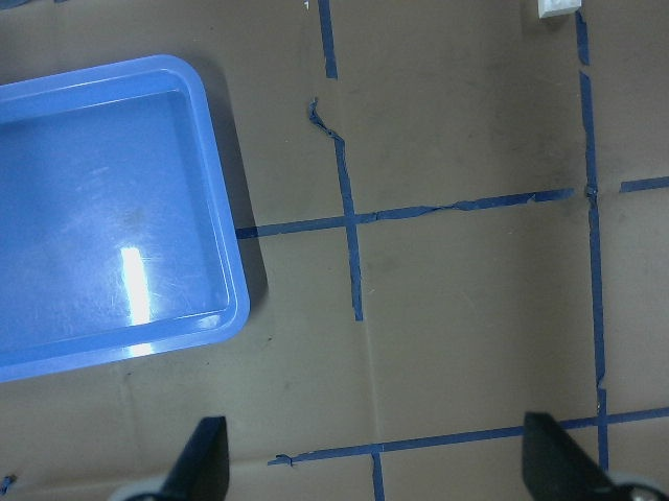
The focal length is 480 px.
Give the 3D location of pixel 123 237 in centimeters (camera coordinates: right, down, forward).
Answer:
(-21.1, -1.0, 46.9)

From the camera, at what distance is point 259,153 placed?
1.510 ft

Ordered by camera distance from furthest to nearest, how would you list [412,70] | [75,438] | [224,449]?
[75,438] → [412,70] → [224,449]

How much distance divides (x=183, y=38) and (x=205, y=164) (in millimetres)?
123

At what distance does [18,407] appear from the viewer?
492mm

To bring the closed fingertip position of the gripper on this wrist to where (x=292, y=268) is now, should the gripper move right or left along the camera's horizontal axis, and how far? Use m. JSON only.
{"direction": "left", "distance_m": 0.059}

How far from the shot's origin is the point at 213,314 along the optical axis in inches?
18.77

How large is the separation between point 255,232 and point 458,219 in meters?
0.198

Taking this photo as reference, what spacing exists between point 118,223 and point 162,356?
5.47 inches

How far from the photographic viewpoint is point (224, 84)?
1.482 feet

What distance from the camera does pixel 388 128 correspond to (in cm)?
45.9

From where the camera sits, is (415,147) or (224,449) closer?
(224,449)

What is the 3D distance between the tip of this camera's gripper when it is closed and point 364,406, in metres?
0.351

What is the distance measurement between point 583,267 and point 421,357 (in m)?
0.184

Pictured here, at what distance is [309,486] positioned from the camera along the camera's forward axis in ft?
1.661

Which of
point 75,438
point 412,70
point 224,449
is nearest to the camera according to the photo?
point 224,449

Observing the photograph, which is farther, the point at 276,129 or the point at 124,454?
the point at 124,454

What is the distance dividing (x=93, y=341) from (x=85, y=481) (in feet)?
0.515

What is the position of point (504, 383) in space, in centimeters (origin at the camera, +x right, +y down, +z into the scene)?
(16.7, 14.0, 49.4)

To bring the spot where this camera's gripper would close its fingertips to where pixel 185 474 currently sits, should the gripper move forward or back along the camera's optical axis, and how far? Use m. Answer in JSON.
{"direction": "back", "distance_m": 0.047}

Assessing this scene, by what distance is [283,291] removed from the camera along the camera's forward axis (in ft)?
1.569

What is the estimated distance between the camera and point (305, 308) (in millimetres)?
481

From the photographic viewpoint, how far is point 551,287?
48.1 centimetres

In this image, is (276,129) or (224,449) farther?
(276,129)

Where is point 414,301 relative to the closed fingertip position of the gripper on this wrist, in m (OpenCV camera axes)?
(0.062, -0.006, 0.322)

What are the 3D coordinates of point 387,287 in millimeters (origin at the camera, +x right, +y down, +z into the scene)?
(46, 40, 479)

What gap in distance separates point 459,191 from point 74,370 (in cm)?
42.4
